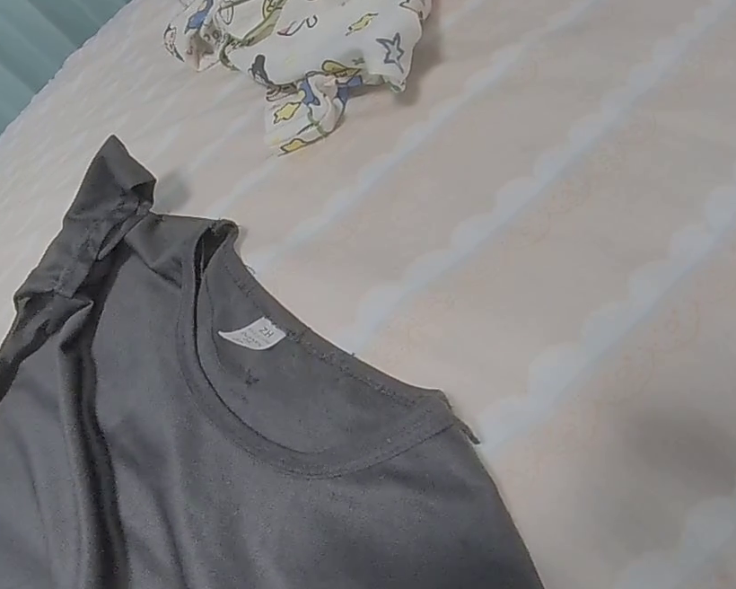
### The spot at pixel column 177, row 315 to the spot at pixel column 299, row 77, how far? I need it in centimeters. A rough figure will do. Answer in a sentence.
A straight line from the spot at pixel column 177, row 315 to the spot at pixel column 299, row 77 would be 19 cm long.

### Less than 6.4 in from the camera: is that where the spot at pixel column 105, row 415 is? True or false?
False

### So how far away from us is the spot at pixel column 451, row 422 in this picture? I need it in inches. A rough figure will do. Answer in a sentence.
In this image, the depth of the spot at pixel column 451, row 422 is roughly 7 in.

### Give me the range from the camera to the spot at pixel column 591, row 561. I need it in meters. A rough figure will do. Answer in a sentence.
The camera is separated from the spot at pixel column 591, row 561 by 0.14 m.

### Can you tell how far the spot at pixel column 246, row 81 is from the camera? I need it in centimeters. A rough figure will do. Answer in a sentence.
The depth of the spot at pixel column 246, row 81 is 42 cm.

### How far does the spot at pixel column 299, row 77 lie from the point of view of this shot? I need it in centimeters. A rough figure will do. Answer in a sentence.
The z-distance from the camera to the spot at pixel column 299, row 77 is 32 cm.

